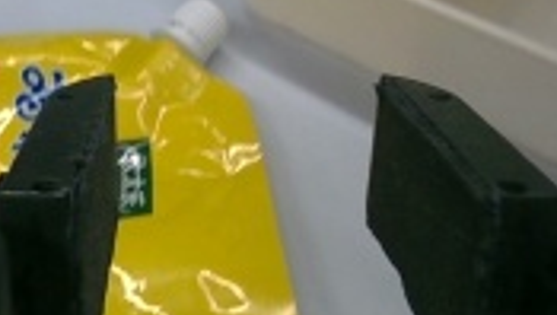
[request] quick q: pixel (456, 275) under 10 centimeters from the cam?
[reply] Yes
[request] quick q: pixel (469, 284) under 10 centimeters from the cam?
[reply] Yes
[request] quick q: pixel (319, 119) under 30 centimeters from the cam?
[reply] Yes
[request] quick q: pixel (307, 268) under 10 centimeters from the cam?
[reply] No
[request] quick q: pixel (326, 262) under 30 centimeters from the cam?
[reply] Yes
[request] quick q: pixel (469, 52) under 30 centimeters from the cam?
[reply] Yes
